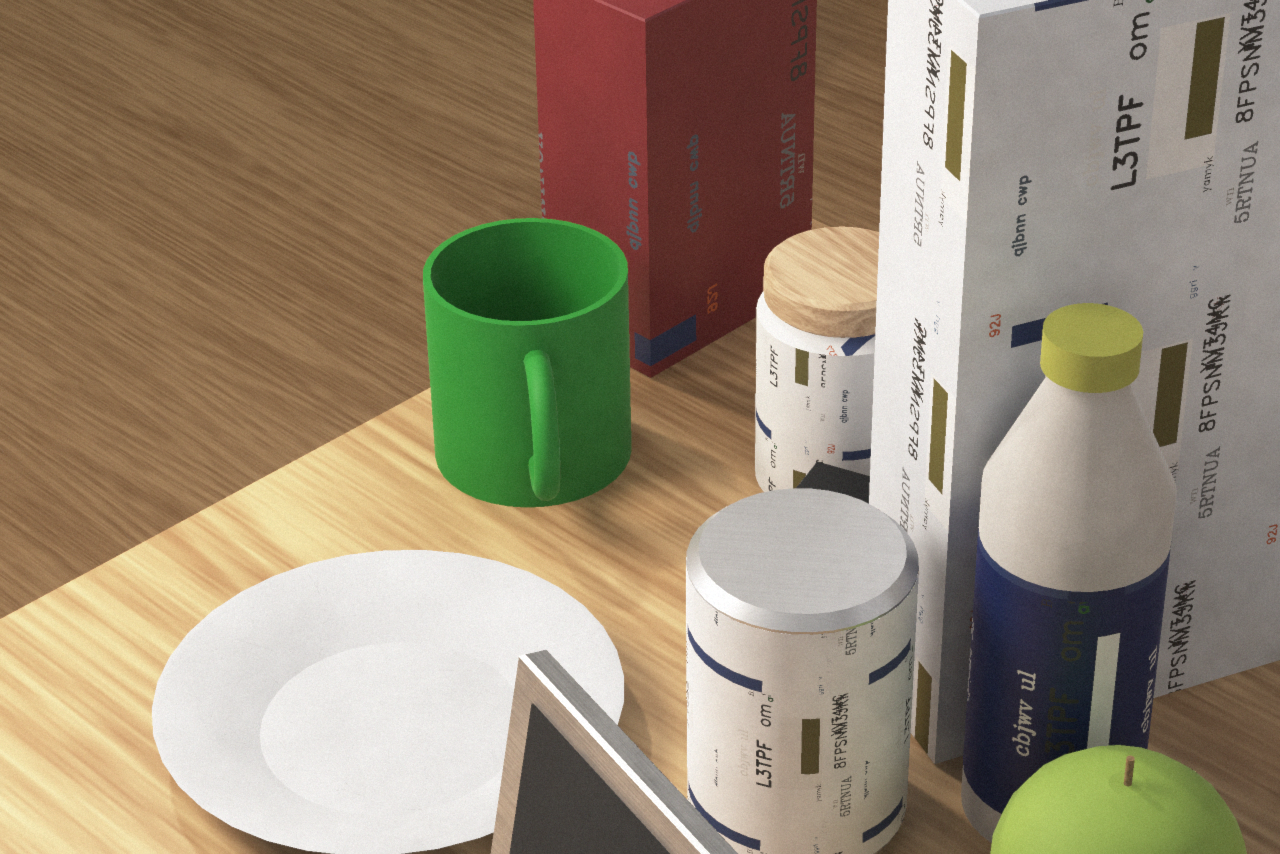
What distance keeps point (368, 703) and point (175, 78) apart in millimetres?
2231

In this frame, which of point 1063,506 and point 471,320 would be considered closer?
point 1063,506

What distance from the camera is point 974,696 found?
0.92m

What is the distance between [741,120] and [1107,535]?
13.61 inches

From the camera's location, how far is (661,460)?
1.12m

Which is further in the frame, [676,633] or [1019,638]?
[676,633]

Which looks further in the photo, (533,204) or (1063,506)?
(533,204)

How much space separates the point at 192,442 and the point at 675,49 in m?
1.52

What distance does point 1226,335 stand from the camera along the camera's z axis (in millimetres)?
918

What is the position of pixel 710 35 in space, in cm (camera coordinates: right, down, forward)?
(2.8, -15.4, 111.2)

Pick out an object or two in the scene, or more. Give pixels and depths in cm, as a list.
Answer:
- bottle (1067, 566): 86.4 cm
- mug (529, 377): 104.6 cm

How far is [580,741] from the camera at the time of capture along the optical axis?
671 mm

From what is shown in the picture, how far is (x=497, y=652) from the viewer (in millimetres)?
1017

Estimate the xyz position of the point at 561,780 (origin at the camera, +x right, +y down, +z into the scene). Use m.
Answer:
(-0.019, 0.085, 0.681)

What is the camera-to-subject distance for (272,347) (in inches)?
105.47

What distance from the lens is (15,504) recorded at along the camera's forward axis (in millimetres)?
2477

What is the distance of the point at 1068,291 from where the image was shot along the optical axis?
0.88 metres

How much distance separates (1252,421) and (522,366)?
0.28m
